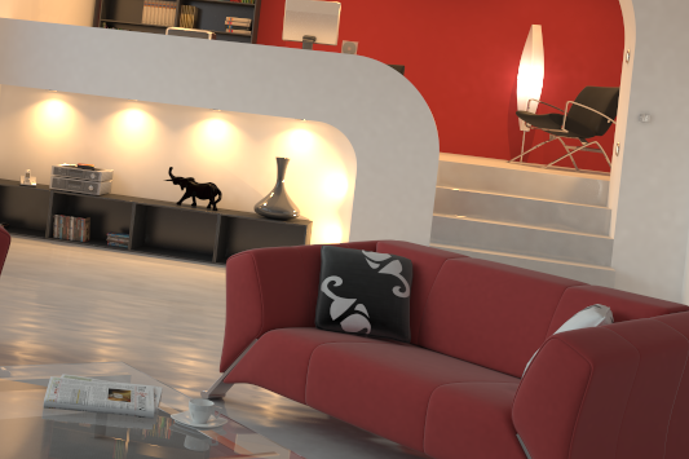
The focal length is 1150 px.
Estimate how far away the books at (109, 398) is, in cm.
366.6
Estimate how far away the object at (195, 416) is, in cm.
353.2
